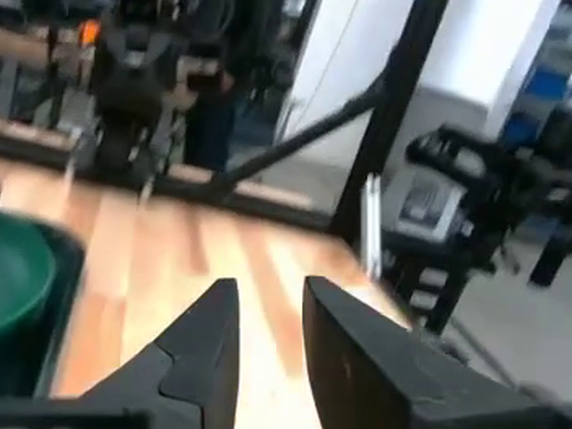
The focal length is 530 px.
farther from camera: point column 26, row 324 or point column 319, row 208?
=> point column 319, row 208
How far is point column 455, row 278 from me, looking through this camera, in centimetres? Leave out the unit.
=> 90.0
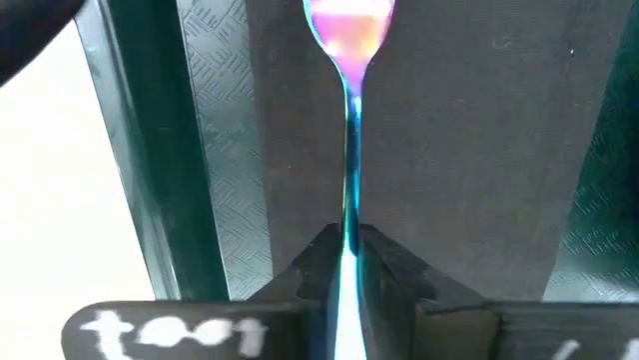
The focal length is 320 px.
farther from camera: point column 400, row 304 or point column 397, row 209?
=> point column 397, row 209
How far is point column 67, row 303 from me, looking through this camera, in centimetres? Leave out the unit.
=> 15.5
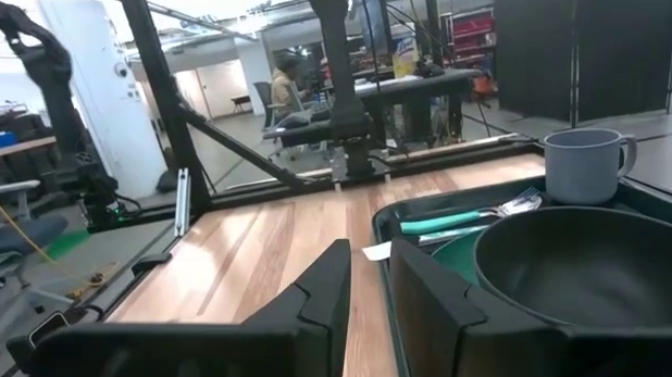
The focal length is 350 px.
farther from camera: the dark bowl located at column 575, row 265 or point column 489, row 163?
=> point column 489, row 163
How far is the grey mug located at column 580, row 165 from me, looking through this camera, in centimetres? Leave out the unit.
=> 44.6
